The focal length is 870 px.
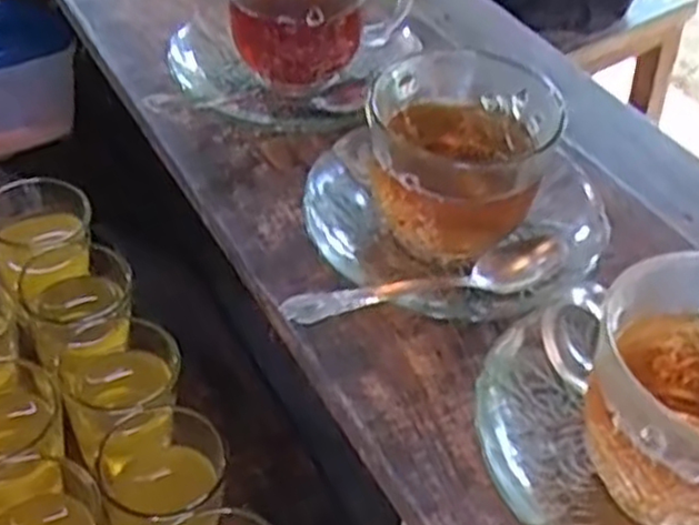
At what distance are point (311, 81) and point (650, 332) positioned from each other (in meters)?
0.238

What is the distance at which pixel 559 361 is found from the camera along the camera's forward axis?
0.328m

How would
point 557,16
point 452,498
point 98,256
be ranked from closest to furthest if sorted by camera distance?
point 452,498, point 98,256, point 557,16

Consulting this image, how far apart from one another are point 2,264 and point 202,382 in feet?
0.436

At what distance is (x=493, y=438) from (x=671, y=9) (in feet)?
3.127

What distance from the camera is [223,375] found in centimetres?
55.0

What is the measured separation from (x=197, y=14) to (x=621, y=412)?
355 mm

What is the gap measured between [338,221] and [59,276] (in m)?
0.187

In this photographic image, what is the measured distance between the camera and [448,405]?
34.7 centimetres

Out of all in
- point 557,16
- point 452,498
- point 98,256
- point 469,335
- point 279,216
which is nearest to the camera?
point 452,498

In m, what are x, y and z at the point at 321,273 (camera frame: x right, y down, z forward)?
(-0.013, 0.005, 0.390)

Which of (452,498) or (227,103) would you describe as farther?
(227,103)

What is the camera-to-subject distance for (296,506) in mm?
479

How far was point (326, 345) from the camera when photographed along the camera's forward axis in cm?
36.8

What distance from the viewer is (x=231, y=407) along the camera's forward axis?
52.1cm

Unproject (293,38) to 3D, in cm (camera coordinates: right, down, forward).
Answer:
(-2.9, -11.5, 44.4)

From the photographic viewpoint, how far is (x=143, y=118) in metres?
0.444

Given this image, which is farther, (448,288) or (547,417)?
(448,288)

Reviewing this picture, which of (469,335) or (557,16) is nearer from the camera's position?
(469,335)

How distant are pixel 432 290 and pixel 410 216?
0.034 meters

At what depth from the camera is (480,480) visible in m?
0.325

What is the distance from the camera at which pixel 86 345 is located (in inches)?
17.99

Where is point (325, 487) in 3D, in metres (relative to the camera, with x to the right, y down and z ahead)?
(-0.014, 0.126, 0.486)
